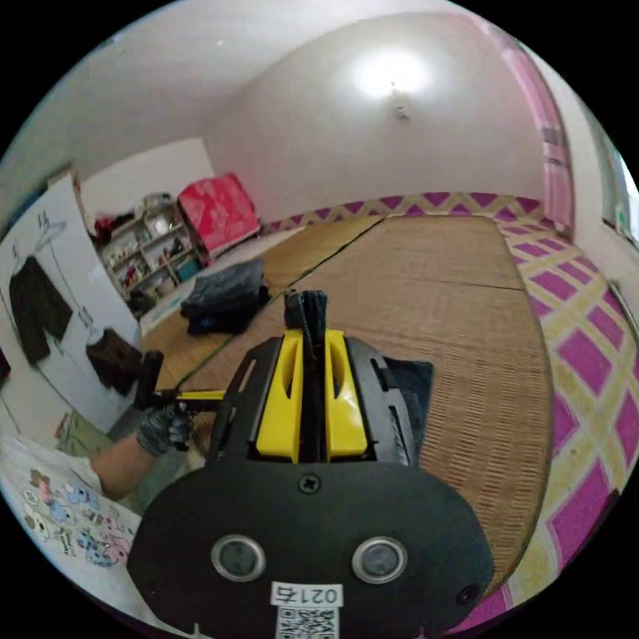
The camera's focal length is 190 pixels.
Query: Next: the spot at pixel (454, 378) or the spot at pixel (188, 200), which is closer to the camera?
Result: the spot at pixel (454, 378)
Query: What's the depth to the spot at pixel (184, 218) (centimetres)?
Result: about 238 cm
Query: How much more distant than the spot at pixel (277, 285) is the spot at pixel (338, 188) (centimetres)?
Result: about 100 cm
Query: Is the spot at pixel (151, 225) more remote from the camera than the spot at pixel (460, 246)? Write 1 for yes and 0 for no.
Result: 1
Query: Kindly provide the distance between the spot at pixel (454, 378) and the spot at pixel (277, 285). I need it in centimetres.
Result: about 89 cm
Query: Estimate the real-world distance between the spot at pixel (151, 225) and the spot at pixel (338, 188). I need it in centimetres.
Result: about 270 cm
